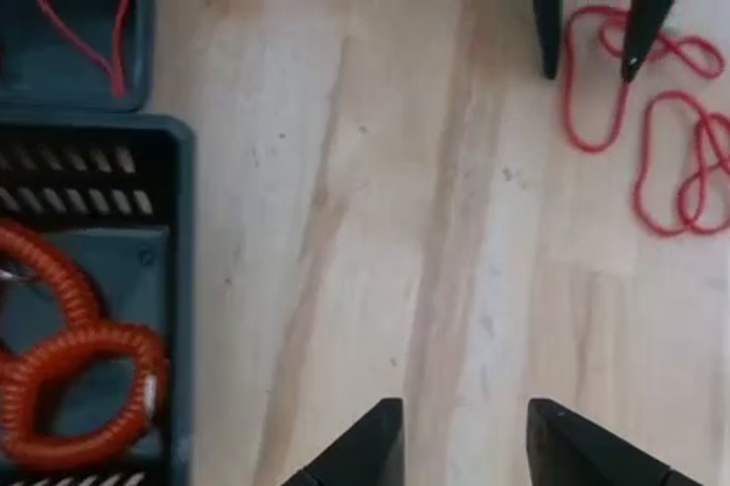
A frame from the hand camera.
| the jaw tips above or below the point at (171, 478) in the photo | Above |
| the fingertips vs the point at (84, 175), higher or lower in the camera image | Lower |
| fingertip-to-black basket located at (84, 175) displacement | Left: 112 millimeters; up: 38 millimeters; forward: 82 millimeters |
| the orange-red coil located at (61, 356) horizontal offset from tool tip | Left: 119 millimeters |
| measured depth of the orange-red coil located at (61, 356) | 174 millimeters |
